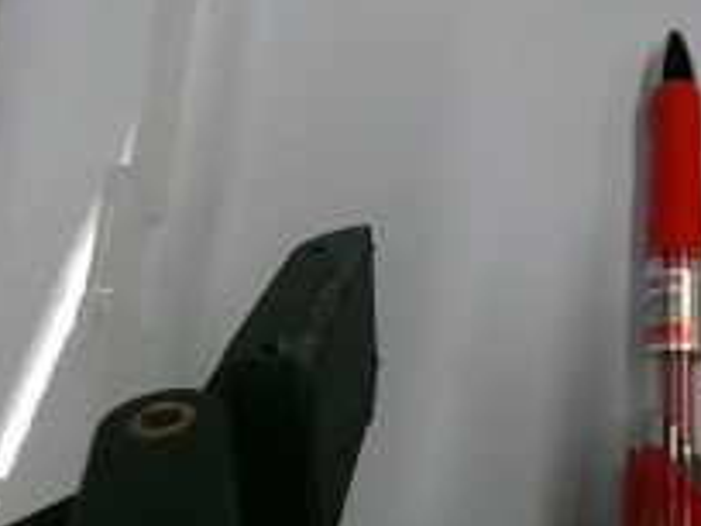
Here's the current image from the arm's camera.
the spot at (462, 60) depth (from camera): 0.16 m.
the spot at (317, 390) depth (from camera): 0.07 m.
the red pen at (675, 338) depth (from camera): 0.12 m.
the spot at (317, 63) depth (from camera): 0.17 m.
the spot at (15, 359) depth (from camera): 0.15 m.
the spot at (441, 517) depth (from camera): 0.13 m.
